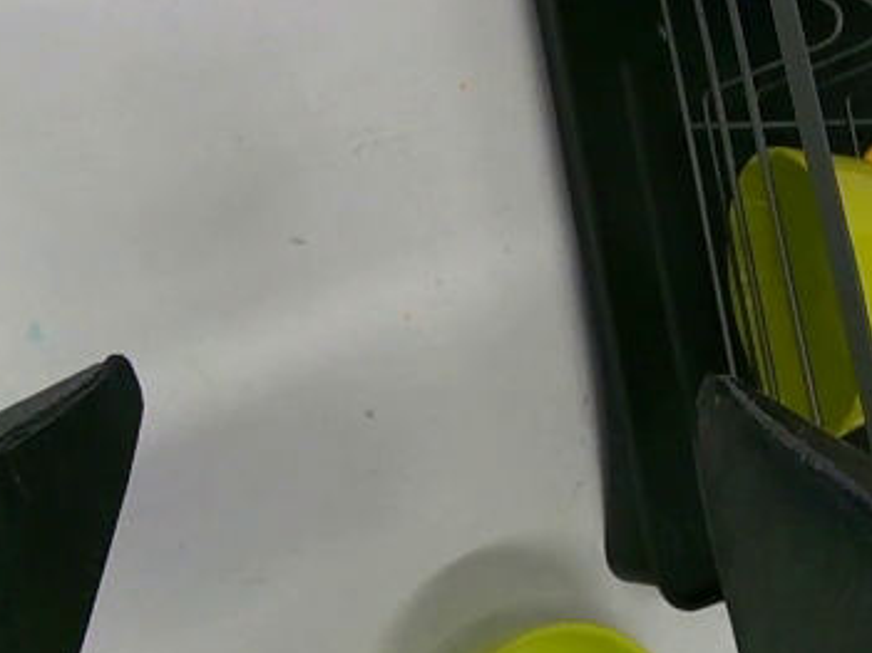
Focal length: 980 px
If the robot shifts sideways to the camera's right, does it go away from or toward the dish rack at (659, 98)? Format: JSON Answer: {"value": "toward"}
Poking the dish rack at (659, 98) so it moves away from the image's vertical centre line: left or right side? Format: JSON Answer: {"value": "left"}
